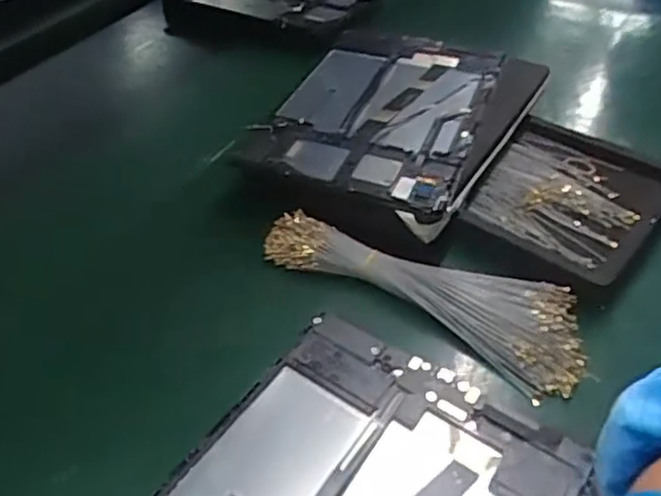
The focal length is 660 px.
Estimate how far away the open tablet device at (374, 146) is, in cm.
52.0
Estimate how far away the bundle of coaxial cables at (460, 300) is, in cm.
41.3
